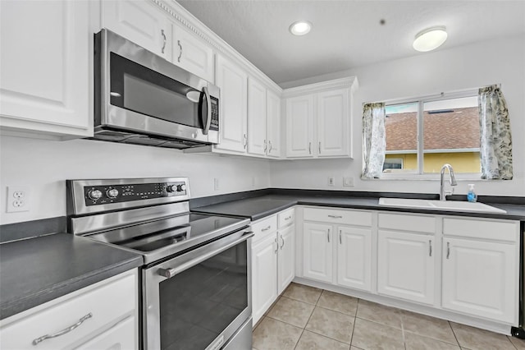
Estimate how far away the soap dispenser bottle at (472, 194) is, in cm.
220.5
